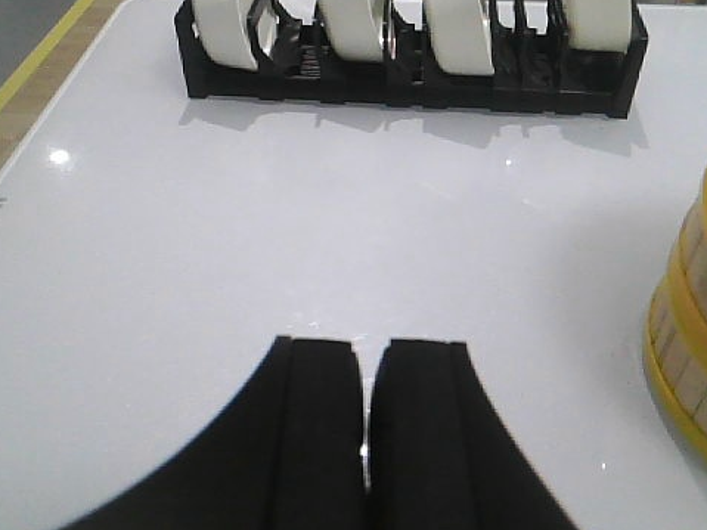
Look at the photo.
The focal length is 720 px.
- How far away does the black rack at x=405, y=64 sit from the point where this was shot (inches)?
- Its depth is about 25.7 in.
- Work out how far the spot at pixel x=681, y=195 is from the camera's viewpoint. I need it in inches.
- I'd say 22.2 in.
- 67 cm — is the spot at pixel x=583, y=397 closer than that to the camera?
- Yes.
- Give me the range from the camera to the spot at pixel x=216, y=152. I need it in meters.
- Somewhere near 0.610 m.
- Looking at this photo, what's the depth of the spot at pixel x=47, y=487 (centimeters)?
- 40.3 cm or so.
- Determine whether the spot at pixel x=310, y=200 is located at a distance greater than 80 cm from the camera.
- No.
